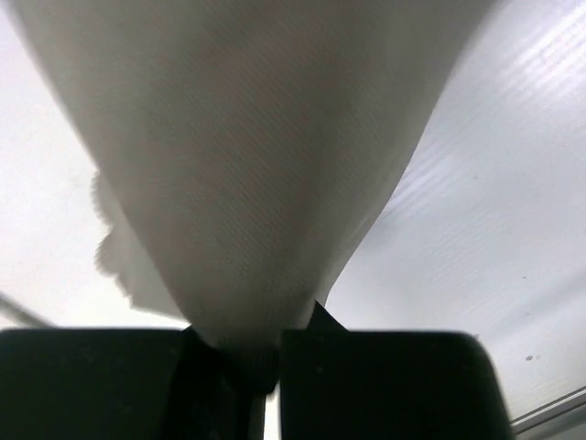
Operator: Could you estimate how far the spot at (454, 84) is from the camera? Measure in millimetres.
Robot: 144
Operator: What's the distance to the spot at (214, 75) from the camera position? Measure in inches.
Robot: 4.8
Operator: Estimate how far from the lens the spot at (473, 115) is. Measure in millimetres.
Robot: 149
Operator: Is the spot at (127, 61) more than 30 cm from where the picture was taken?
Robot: no
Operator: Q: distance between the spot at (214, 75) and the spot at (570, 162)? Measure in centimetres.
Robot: 15.6
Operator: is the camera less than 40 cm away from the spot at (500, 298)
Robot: yes
